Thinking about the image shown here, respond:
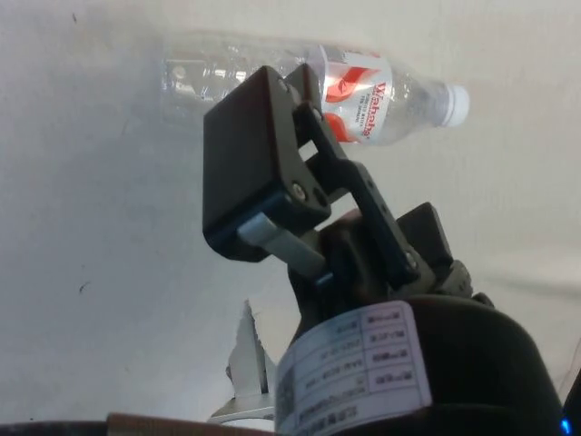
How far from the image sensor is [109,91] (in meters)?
0.404

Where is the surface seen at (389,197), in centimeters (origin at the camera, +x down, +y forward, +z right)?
(-2.8, 50.8, 9.0)

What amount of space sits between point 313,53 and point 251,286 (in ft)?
0.818

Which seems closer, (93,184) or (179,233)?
(93,184)

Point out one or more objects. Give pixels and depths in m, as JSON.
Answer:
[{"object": "bottle", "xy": [356, 94], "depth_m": 0.375}]

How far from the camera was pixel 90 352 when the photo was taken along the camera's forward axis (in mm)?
568

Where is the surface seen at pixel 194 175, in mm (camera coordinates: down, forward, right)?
(-43, 460, -81)

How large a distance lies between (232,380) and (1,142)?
1.154ft

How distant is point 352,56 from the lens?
37.9cm

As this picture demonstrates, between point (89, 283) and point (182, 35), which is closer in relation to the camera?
point (182, 35)

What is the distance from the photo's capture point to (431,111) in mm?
415

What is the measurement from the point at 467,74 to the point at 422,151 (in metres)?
0.073

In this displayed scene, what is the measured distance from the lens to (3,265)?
484 mm

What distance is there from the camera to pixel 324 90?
1.209 feet

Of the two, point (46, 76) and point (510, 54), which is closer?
point (46, 76)

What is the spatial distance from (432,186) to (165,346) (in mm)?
316

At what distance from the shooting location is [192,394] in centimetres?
63.6

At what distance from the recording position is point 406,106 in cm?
39.4
